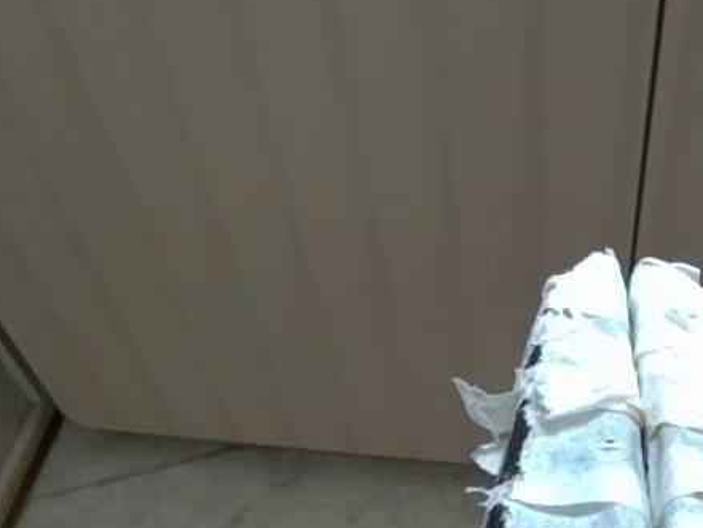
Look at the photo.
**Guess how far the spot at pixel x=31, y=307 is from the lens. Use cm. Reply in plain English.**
The range from the camera to the spot at pixel x=31, y=307 is 73.6 cm.

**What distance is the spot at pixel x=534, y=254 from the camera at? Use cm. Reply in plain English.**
The picture puts the spot at pixel x=534, y=254 at a depth of 58.9 cm.

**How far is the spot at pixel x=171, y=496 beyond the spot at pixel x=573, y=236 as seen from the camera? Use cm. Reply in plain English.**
The extra depth of the spot at pixel x=171, y=496 over the spot at pixel x=573, y=236 is 29.7 cm.

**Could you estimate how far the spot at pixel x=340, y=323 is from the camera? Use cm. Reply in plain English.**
From where the picture was taken, the spot at pixel x=340, y=323 is about 68.2 cm away.

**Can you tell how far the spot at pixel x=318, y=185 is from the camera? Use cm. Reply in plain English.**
The camera is separated from the spot at pixel x=318, y=185 by 58.4 cm.

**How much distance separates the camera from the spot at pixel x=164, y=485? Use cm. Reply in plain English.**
Measured from the camera, the spot at pixel x=164, y=485 is 87.8 cm away.

